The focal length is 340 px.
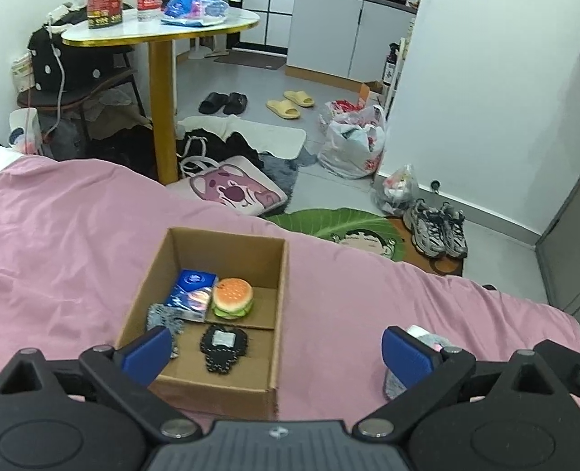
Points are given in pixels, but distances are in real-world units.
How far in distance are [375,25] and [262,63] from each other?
96.9cm

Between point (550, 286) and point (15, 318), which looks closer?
point (15, 318)

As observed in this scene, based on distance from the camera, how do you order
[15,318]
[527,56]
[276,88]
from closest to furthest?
[15,318] < [527,56] < [276,88]

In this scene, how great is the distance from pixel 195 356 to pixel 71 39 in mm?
736

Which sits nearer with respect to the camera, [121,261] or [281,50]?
[121,261]

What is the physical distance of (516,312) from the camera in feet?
1.477

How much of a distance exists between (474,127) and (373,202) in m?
0.525

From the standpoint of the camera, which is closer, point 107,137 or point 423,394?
point 423,394

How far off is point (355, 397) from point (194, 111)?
5.678 ft

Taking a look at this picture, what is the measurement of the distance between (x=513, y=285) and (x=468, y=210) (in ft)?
1.255

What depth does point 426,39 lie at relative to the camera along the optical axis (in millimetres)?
1002

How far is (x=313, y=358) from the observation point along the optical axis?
1.242ft

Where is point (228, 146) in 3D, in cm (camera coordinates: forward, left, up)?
(130.4, 24.3, 36.0)

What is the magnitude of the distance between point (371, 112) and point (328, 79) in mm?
1022

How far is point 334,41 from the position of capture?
2.027 m

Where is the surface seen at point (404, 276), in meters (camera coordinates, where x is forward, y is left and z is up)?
(0.483, -0.172, -0.060)

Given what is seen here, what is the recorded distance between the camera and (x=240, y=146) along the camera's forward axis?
1.319 meters

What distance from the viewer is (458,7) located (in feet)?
2.835

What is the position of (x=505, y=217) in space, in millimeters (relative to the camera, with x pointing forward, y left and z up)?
(1293, -970, 90)

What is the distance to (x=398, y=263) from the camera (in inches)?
19.80

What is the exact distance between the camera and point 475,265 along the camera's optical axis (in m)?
1.165

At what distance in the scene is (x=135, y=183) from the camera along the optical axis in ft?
1.808

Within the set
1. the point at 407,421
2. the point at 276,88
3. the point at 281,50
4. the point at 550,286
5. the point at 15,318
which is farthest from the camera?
the point at 281,50
